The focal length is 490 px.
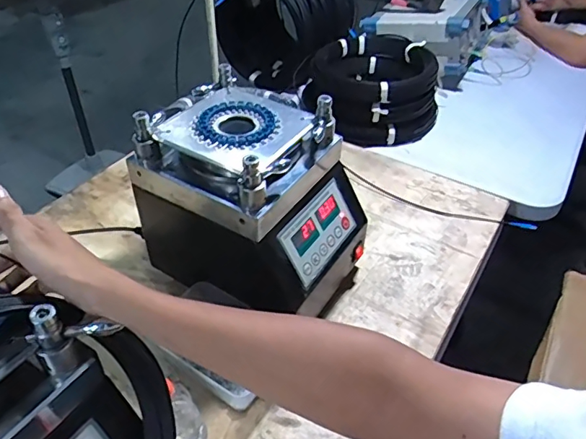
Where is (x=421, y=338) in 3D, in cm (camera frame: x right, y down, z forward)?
(19.4, 17.9, 74.5)

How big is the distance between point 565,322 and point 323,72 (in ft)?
2.406

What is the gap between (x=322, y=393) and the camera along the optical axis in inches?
13.85

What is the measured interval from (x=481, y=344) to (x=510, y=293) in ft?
0.700

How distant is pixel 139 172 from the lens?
2.193ft

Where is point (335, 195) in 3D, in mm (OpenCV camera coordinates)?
(63, -36, 731)

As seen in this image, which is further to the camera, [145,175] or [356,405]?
[145,175]

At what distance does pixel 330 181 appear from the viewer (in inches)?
28.52

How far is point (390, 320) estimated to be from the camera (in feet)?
2.501

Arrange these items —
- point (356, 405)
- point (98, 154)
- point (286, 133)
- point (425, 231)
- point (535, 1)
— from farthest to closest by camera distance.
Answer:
point (98, 154) → point (535, 1) → point (425, 231) → point (286, 133) → point (356, 405)

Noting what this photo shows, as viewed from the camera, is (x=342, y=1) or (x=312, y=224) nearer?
(x=312, y=224)

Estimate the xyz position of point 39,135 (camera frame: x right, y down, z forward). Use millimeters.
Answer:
(-1222, -405, 2376)

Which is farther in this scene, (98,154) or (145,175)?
(98,154)

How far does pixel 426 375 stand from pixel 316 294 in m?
0.458

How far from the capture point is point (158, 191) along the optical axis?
0.667 metres

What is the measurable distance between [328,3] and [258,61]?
269 mm

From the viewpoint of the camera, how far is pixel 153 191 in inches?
26.42

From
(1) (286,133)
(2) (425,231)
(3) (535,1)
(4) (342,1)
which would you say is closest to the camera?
(1) (286,133)

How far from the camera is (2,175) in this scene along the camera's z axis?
222.2cm

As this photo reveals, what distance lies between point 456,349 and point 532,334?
0.851ft

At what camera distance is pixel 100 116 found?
2.136 meters

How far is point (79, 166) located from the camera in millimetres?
2203

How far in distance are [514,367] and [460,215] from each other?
103.0 centimetres
